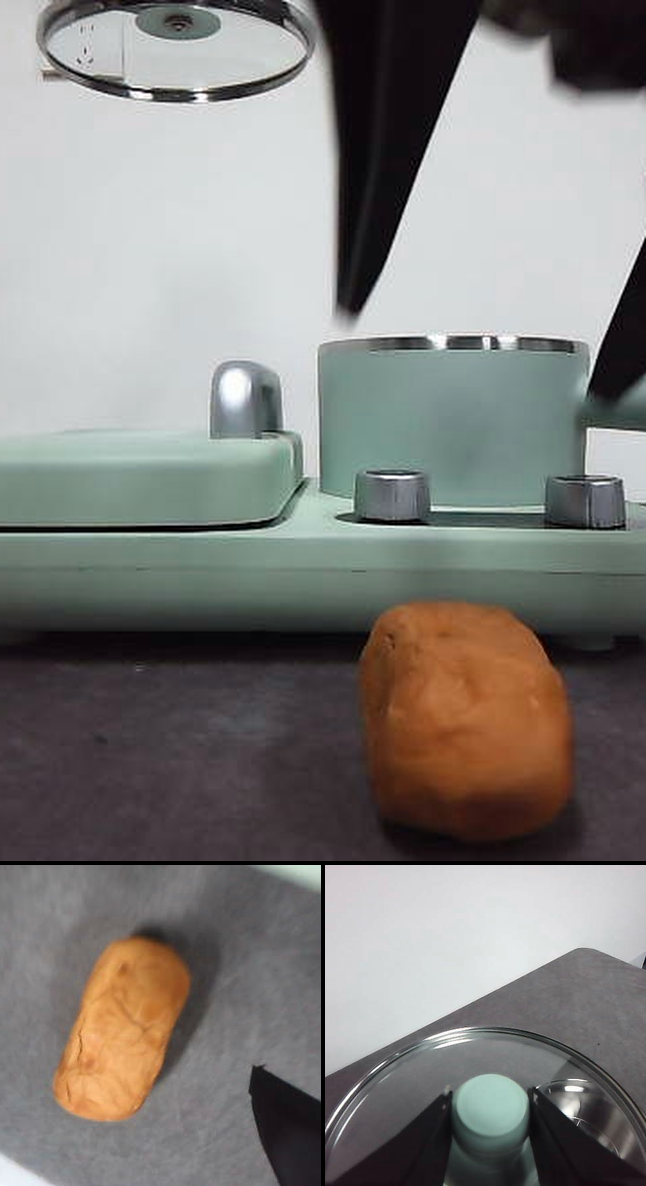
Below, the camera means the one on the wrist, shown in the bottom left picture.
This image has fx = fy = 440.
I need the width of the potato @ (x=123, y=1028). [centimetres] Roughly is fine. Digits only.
4
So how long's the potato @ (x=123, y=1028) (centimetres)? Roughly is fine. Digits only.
9
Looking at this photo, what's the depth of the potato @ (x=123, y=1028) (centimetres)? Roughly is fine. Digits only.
20
